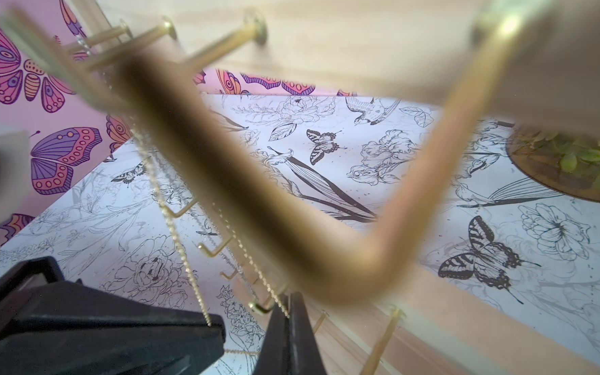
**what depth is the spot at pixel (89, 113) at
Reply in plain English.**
The spot at pixel (89, 113) lies at roughly 559 millimeters from the camera.

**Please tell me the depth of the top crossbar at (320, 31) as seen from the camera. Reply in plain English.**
From the lens, the top crossbar at (320, 31) is about 55 millimeters away.

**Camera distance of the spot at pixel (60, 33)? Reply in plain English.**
The distance from the camera to the spot at pixel (60, 33) comes out to 484 millimeters.

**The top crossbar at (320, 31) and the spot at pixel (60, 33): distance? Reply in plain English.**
The top crossbar at (320, 31) and the spot at pixel (60, 33) sit about 767 millimeters from each other.

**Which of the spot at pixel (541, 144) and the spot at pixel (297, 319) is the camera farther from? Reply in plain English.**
Comparing the spot at pixel (297, 319) and the spot at pixel (541, 144), the more distant object is the spot at pixel (541, 144).

